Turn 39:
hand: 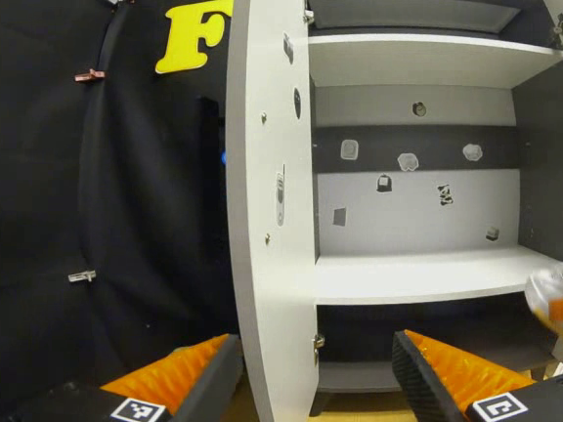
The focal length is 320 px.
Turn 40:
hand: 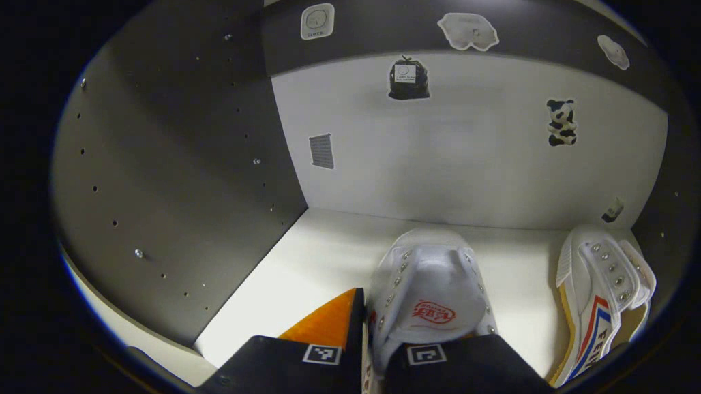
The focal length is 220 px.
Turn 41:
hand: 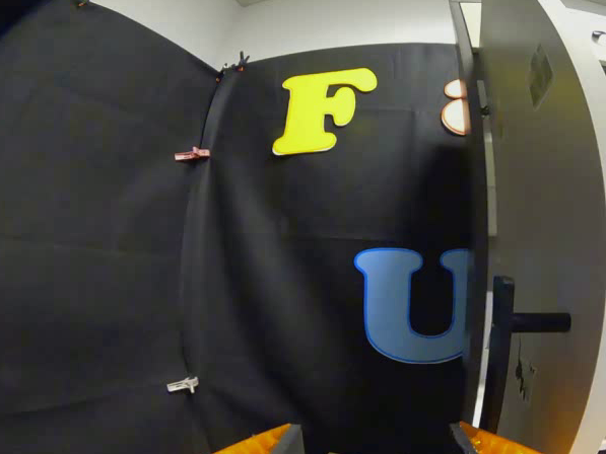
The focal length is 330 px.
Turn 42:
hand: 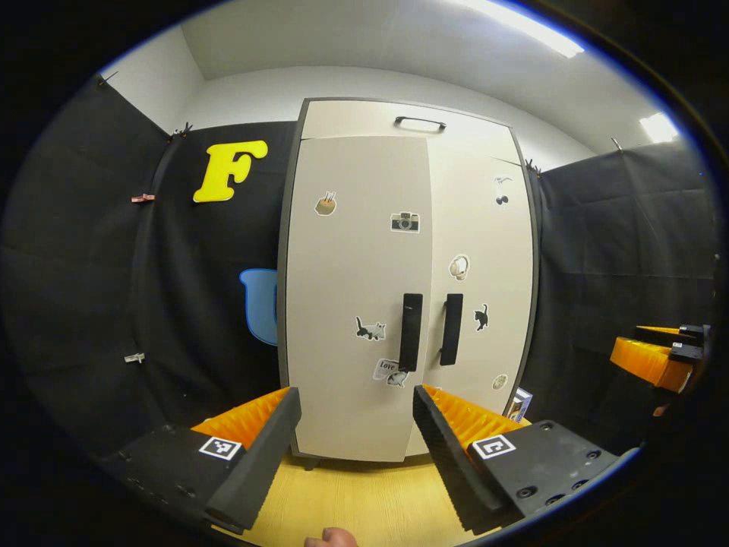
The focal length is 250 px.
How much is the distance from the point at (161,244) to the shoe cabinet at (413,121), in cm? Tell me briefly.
99.7 cm or so.
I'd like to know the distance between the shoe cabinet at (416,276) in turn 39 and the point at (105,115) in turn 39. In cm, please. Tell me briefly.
Straight line: 103.8 cm.
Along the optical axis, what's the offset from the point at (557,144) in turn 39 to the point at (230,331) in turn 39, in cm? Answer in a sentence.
It's 52.4 cm farther away.
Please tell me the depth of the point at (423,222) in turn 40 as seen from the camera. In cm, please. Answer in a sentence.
The depth is 24.0 cm.
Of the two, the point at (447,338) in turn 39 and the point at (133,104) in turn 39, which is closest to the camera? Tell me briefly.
Going with the point at (447,338) in turn 39.
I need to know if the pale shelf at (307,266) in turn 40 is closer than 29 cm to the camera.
Yes.
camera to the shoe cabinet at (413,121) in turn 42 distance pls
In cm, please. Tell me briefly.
Roughly 45.8 cm.
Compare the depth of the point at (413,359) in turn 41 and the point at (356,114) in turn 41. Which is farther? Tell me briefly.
Probably the point at (356,114) in turn 41.
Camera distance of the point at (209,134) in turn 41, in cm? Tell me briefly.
99.9 cm.
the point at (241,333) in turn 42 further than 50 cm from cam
Yes.
